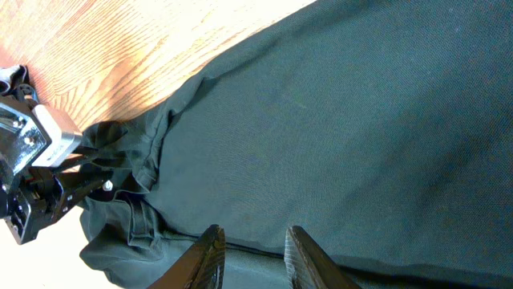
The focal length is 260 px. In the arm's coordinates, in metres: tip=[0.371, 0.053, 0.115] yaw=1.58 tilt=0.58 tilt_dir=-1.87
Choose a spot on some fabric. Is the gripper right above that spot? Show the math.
Fabric: pixel (333, 133)
Spot straight below the gripper: (342, 154)
Offset right in the picture ~ -0.008 m
Offset up in the picture ~ 0.015 m
Picture right, in the arm's axes = (cos(yaw), sin(yaw)) = (cos(1.58), sin(1.58)) = (-0.009, 1.000)
Picture up, in the arm's axes = (-sin(yaw), cos(yaw)) = (-1.000, -0.009)
Move = offset right * picture right + offset up * picture up = -0.008 * (-0.009, 1.000) + 0.015 * (-1.000, -0.009) = (-0.015, -0.008) m
New position = tip + move = (0.371, 0.053) + (-0.015, -0.008) = (0.356, 0.045) m
Distance to move = sqrt((-0.015)**2 + (-0.008)**2) = 0.017 m
Lined up (within 0.02 m)? 0.017 < 0.02, so yes
